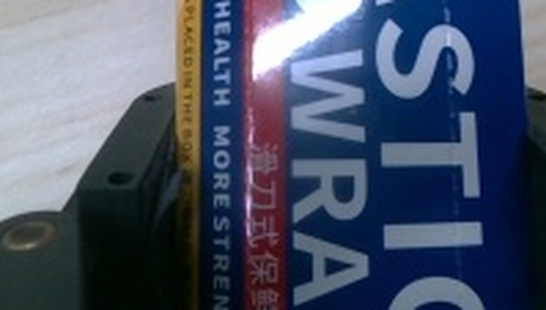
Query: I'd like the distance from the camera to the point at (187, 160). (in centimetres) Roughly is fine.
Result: 8 cm.
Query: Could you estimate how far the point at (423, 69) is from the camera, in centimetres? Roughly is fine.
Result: 8 cm.
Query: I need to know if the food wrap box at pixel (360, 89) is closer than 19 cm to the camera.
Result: Yes.
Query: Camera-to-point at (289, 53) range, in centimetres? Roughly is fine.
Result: 8 cm.
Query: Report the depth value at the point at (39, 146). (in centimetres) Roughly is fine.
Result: 13 cm.
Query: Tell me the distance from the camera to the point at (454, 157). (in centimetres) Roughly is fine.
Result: 8 cm.
